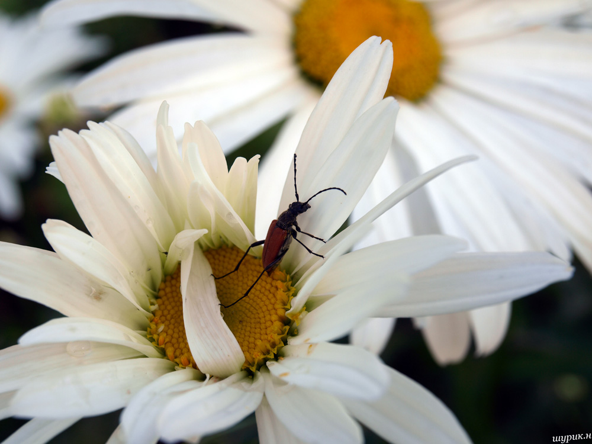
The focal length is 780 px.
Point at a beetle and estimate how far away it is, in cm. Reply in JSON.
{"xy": [280, 237], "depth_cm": 10.6}
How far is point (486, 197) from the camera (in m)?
0.136
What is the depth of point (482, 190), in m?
0.137
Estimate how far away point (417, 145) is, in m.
0.144
